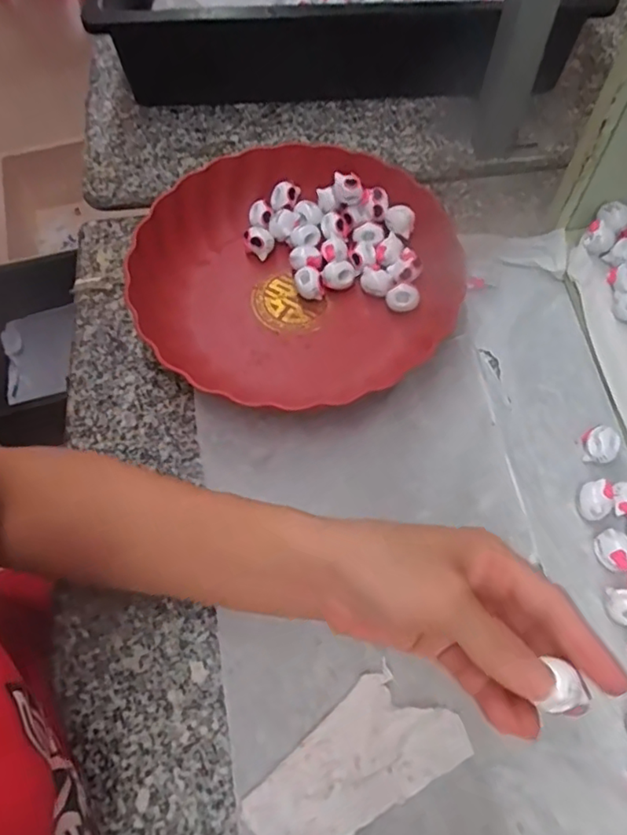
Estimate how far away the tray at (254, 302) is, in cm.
45.9
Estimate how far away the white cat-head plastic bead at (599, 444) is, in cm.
40.3
